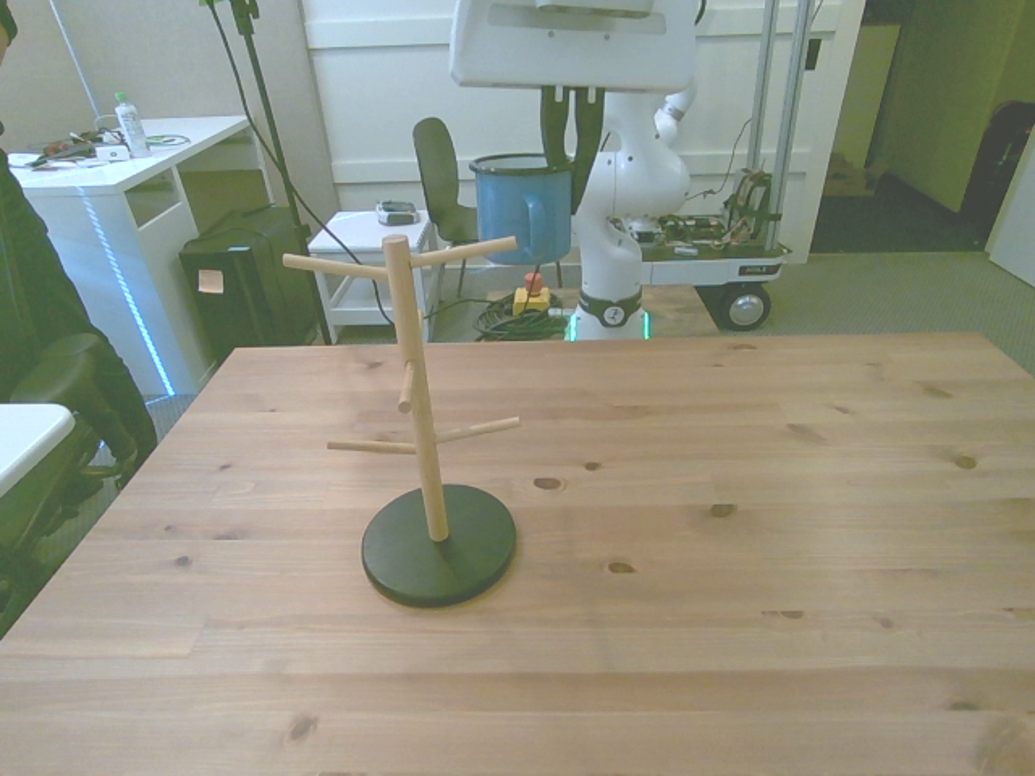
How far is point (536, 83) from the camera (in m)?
0.502
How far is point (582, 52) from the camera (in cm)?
49.9
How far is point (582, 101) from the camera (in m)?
0.516
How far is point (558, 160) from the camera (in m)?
0.528
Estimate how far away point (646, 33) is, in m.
0.504
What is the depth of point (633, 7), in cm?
49.4
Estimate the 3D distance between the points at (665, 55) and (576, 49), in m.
0.073
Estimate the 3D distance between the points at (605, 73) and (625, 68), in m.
0.016
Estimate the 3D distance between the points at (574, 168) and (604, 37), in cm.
9.9
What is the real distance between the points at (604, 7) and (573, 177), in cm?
12.6
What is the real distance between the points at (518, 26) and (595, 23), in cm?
6.1
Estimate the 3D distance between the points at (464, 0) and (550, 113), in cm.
10.2
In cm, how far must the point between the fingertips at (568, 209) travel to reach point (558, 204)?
1.0
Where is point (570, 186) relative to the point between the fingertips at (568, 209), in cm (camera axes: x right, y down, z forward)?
0.0, -1.5, -1.6
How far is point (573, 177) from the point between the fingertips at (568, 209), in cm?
2.8
